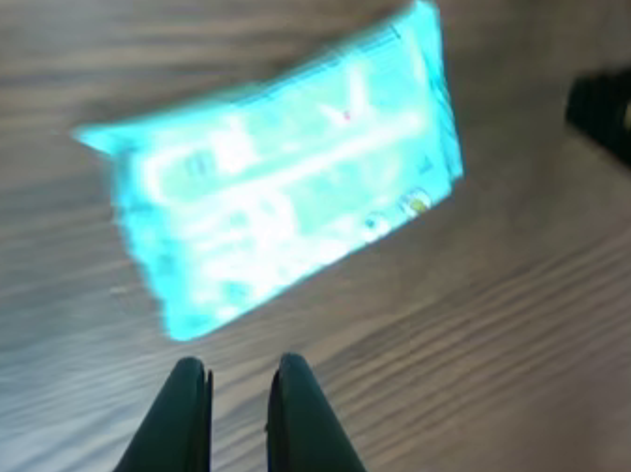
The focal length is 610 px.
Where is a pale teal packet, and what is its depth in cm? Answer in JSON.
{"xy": [274, 173], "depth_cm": 20.7}
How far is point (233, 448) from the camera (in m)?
0.250
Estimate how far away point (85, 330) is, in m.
0.212
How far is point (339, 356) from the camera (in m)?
0.262
